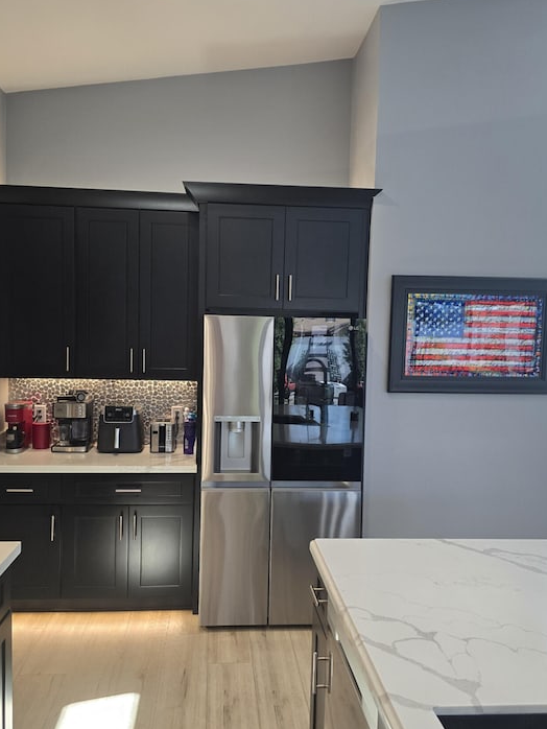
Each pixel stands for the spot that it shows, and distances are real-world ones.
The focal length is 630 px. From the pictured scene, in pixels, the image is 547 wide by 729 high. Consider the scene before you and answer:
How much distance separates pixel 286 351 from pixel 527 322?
4.58ft

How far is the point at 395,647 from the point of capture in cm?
145

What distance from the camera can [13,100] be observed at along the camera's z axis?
13.2ft

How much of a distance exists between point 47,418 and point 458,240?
2.76 meters

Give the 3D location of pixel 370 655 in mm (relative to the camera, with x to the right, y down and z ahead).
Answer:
(217, 654, 1405)

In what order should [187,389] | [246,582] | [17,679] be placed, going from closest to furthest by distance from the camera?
[17,679], [246,582], [187,389]

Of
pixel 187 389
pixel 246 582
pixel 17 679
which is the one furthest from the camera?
pixel 187 389

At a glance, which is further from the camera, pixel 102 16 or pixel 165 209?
pixel 165 209

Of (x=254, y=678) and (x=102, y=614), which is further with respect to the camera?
(x=102, y=614)

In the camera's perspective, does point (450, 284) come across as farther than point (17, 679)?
Yes

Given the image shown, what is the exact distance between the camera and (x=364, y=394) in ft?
11.4

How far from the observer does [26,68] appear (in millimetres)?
3678

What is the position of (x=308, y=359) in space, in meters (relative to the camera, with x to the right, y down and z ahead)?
(0.19, -0.02, 3.40)

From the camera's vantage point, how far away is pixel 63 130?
408 cm

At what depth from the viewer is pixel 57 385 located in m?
4.13

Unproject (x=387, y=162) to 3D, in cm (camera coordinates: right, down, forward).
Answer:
(63, -112, 355)

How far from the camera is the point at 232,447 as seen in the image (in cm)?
342

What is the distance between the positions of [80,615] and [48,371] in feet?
4.76

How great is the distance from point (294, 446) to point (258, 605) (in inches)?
35.9

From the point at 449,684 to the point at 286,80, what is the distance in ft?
12.6

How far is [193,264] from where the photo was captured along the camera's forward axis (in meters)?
3.85

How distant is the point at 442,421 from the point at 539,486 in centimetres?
70

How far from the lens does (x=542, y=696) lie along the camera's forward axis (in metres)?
1.27
